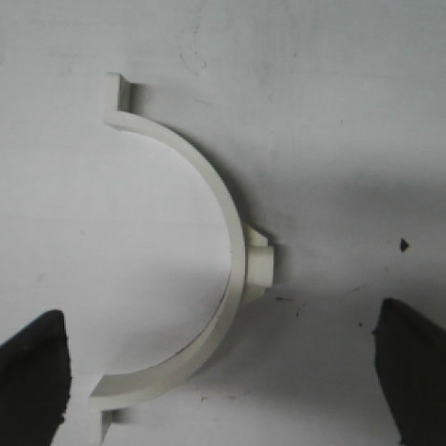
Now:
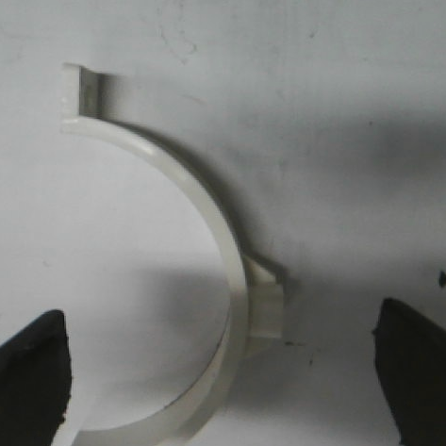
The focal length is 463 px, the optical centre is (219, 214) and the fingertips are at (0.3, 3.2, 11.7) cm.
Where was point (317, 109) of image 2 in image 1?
[299, 111]
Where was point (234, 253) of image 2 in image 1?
[235, 218]
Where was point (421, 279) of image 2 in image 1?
[385, 245]
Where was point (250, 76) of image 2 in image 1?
[247, 86]
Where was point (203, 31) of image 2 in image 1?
[211, 52]
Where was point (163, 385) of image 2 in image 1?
[175, 334]
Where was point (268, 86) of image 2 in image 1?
[261, 93]
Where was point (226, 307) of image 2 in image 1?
[228, 268]
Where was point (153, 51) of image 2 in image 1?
[173, 66]
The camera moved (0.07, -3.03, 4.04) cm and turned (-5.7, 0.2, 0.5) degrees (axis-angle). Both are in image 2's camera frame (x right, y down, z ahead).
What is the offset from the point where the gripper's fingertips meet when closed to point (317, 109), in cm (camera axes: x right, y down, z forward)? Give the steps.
Match in image 1: (299, 111)
Lens distortion: small
Corrected for the turn = (299, 111) rotated by (5.7, -0.2, -0.5) degrees = (298, 61)
Parallax in y = 61 − 109 = -48 px
Pixels from centre = 61 − 214 = -153 px
Depth = (focal length × move down − pixels from centre × move ahead) ÷ parallax = (463 × (-3.03) − (-153) × 4.04) ÷ (-48) = (-1402.89 − (-618.12)) ÷ (-48) = -784.77 ÷ (-48) = 16.3 cm
Right of the camera = (x − centre x) × depth ÷ focal length = (317 − 219) × 16.3 ÷ 463 = 3.5 cm
Down from the camera = (y − centre y) × depth ÷ focal length = (109 − 214) × 16.3 ÷ 463 = -3.7 cm
From the fingertips = (right, down, depth) − fingertips = (3.5, -3.7, 16.3) − (0.3, 3.2, 11.7) = (3.2, -6.9, 4.6) cm
Is that point where the fingertips would close? no
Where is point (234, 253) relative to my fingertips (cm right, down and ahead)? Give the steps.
Match in image 1: (235, 218)
Lens distortion: small
Corrected for the turn = (235, 218) rotated by (5.7, -0.2, -0.5) degrees = (233, 172)
Parallax in y = 172 − 253 = -81 px
Pixels from centre = 172 − 214 = -42 px
Depth = (focal length × move down − pixels from centre × move ahead) ÷ parallax = (463 × (-3.03) − (-42) × 4.04) ÷ (-81) = (-1402.89 − (-169.68)) ÷ (-81) = -1233.21 ÷ (-81) = 15.2 cm
Right of the camera = (x − centre x) × depth ÷ focal length = (234 − 219) × 15.2 ÷ 463 = 0.5 cm
Down from the camera = (y − centre y) × depth ÷ focal length = (253 − 214) × 15.2 ÷ 463 = 1.3 cm
From the fingertips = (right, down, depth) − fingertips = (0.5, 1.3, 15.2) − (0.3, 3.2, 11.7) = (0.2, -1.9, 3.5) cm
Is that point where the fingertips would close? no
